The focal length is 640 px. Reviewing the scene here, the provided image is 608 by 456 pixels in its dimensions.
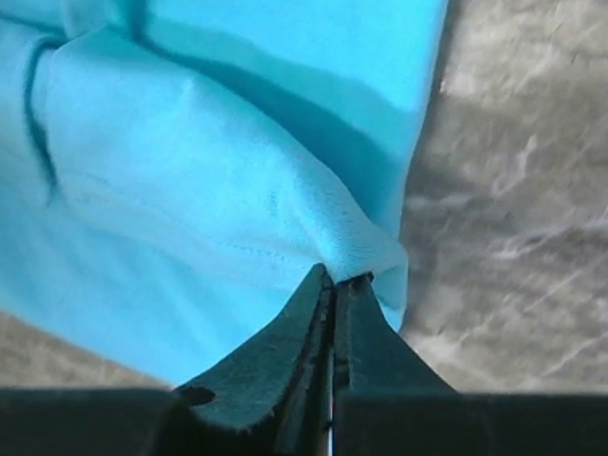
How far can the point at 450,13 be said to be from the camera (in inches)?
5.82

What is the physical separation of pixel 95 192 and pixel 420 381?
0.456 feet

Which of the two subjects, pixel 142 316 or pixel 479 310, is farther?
pixel 142 316

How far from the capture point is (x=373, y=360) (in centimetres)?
8.9

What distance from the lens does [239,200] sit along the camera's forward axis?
0.534ft

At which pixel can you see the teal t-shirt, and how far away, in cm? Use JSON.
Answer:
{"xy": [234, 28], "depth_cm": 16.6}

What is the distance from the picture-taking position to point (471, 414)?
3.3 centimetres

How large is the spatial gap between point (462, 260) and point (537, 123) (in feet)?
0.152

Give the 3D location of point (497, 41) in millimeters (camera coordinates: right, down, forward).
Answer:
(46, -45, 146)

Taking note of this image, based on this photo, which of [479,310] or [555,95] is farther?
[479,310]

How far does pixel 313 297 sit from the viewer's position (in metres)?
0.121

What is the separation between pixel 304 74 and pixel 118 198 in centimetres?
6.8

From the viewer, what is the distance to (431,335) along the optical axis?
0.643 feet

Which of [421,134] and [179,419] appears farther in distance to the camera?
[421,134]

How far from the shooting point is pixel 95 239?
219 mm

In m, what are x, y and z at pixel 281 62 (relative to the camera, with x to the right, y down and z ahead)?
(-0.006, -0.043, 0.164)

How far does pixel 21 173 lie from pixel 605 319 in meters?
0.181

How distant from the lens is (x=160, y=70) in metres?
0.170
